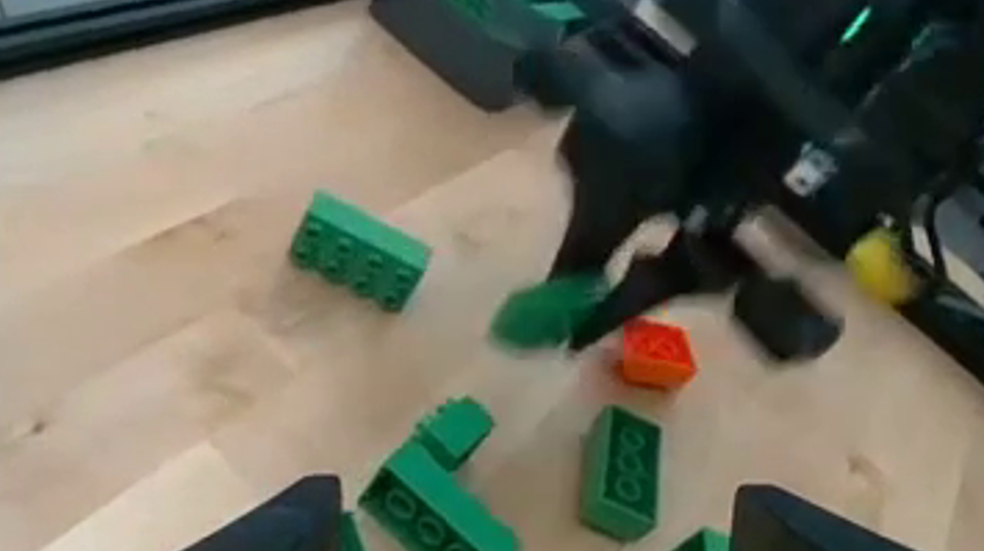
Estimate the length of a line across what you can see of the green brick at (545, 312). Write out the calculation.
Real span ≈ 4.8 cm
Endpoints: (493, 317), (593, 309)
Span in the image = √((593 - 493)² + (317 - 309)²) = 100 px
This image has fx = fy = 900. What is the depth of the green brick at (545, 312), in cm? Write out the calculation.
Depth = focal length × real span / span in the image = 900 × 4.8 / 100 = 43.2 cm
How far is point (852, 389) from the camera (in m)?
0.621
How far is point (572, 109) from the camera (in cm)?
39.5
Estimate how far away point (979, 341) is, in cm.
71.3
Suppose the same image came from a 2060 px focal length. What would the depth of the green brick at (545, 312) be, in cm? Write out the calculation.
Depth = focal length × real span / span in the image = 2060 × 4.8 / 100 = 98.9 cm
